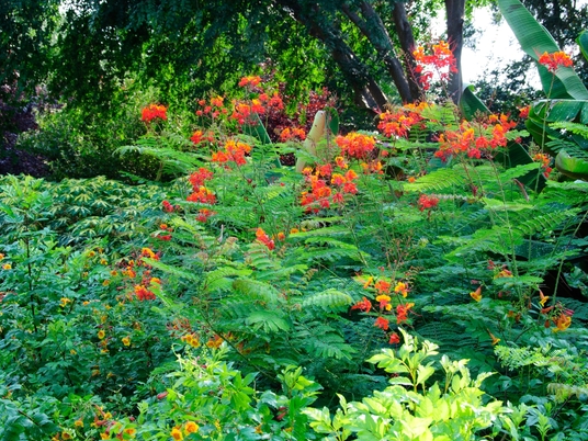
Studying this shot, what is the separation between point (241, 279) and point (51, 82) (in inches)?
295

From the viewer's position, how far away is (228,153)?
3.54 m

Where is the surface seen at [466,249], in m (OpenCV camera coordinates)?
(0.77, 0.13, 2.96)

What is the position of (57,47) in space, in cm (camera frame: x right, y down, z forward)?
(-323, -236, 911)

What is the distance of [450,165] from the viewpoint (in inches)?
158

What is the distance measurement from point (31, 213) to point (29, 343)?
0.81 m

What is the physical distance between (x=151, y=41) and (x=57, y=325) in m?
6.79

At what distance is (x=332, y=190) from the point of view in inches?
138

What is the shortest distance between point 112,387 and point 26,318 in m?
0.61

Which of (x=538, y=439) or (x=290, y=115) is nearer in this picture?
(x=538, y=439)

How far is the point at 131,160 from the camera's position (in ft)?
32.8

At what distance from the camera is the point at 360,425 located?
155cm

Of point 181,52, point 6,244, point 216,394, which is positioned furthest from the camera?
point 181,52

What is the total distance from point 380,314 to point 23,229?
81.6 inches

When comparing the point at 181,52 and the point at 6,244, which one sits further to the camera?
the point at 181,52

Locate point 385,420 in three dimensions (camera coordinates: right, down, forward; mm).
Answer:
(218, 476, 1587)

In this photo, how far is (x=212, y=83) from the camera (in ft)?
29.2

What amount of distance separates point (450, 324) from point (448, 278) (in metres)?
0.32

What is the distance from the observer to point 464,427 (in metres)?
1.62

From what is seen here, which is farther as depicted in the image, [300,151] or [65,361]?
[300,151]

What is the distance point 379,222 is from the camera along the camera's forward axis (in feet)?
11.9

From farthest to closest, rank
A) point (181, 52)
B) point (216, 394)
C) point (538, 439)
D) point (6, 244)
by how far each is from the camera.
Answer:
point (181, 52), point (6, 244), point (538, 439), point (216, 394)

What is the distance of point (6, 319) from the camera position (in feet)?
11.4
